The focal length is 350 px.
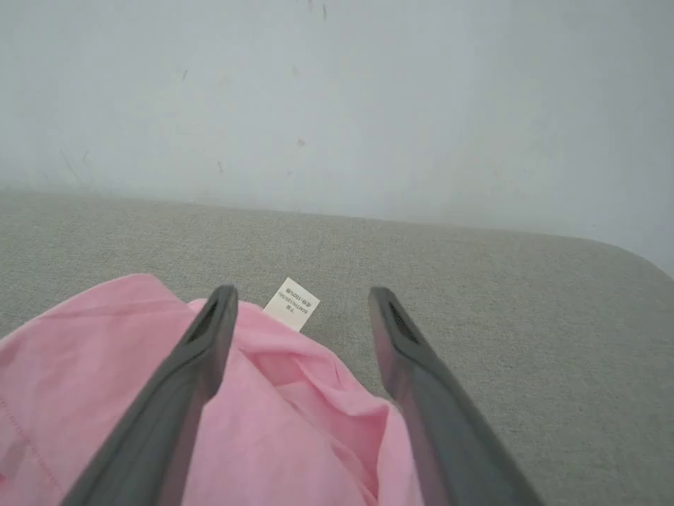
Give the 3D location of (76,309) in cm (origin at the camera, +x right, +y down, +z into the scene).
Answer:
(-11.7, 2.6, 14.4)

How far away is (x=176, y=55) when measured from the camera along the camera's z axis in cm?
41.9

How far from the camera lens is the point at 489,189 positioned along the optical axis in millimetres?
515

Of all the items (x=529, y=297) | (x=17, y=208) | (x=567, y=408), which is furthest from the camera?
(x=17, y=208)

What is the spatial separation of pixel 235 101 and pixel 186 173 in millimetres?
151

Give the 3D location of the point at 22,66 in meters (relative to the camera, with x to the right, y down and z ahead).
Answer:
(-0.445, -0.266, 0.433)

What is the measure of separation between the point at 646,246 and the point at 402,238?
1.417 feet

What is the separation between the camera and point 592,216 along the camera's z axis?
1.731ft

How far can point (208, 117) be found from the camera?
0.47 meters

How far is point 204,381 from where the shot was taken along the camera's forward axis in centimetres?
7.7

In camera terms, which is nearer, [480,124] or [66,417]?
[66,417]

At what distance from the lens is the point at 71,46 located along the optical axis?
0.41 meters

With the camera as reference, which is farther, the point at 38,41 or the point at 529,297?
the point at 38,41

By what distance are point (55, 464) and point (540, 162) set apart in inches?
22.08

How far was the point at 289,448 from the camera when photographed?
5.83 inches

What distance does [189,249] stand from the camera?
33.1cm

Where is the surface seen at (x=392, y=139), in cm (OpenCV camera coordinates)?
(7.2, -15.2, 47.6)

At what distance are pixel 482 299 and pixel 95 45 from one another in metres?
0.55

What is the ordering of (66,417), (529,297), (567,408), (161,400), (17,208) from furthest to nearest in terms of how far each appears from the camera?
(17,208) → (529,297) → (567,408) → (66,417) → (161,400)

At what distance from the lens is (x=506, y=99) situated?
0.43 metres

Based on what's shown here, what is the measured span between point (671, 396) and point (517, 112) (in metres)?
0.33

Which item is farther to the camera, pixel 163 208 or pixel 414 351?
pixel 163 208

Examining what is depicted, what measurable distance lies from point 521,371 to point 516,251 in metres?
0.17
